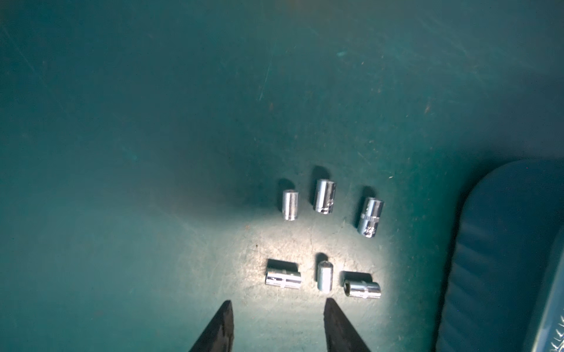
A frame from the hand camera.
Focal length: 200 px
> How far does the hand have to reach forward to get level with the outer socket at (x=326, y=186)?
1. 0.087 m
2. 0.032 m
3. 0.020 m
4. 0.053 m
4.
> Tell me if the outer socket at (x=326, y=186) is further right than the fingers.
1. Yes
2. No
1.
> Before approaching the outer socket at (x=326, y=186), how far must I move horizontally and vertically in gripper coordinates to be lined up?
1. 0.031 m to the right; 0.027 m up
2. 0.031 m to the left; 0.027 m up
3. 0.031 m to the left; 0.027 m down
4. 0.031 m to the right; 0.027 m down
1.
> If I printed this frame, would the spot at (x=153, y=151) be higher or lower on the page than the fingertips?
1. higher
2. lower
1.
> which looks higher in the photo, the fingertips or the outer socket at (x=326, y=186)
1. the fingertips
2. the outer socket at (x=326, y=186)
2.
